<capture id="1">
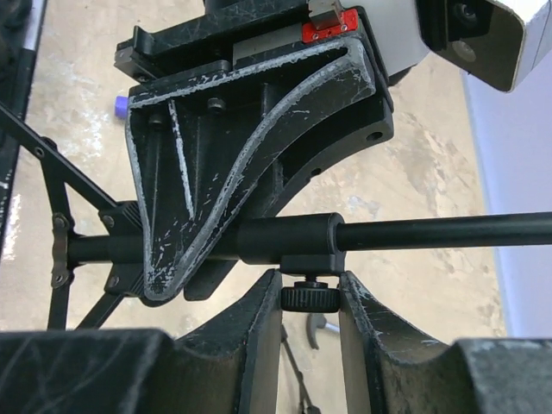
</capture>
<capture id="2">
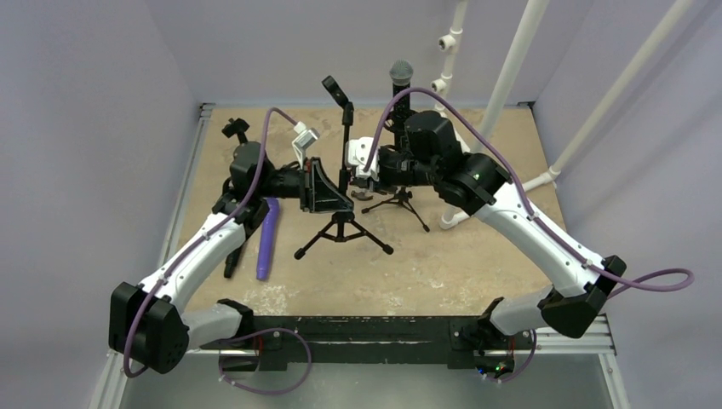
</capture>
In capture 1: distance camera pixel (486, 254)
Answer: roughly 62 centimeters
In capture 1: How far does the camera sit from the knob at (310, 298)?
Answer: roughly 13 centimeters
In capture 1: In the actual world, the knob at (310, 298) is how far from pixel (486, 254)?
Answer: roughly 62 centimeters
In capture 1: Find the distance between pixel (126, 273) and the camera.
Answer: roughly 17 centimeters
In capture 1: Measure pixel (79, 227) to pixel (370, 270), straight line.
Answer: roughly 38 centimeters
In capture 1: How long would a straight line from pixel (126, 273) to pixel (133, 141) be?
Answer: roughly 6 centimeters
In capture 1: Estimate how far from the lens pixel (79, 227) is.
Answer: roughly 44 centimeters
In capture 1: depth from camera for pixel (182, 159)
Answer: roughly 15 centimeters
